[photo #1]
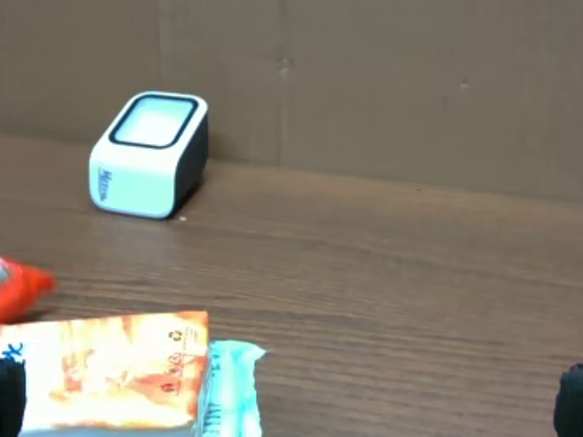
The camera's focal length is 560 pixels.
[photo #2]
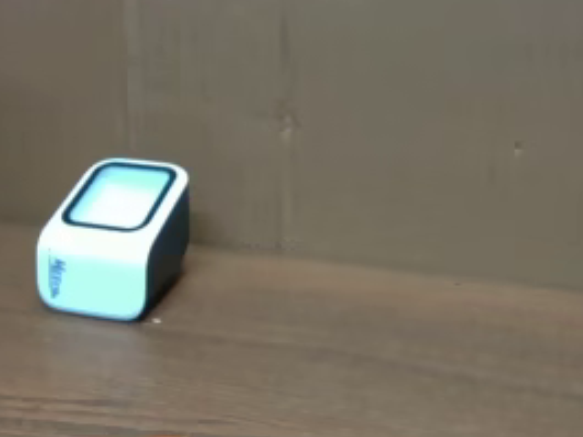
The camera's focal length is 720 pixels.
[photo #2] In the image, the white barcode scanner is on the left.
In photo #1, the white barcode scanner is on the left.
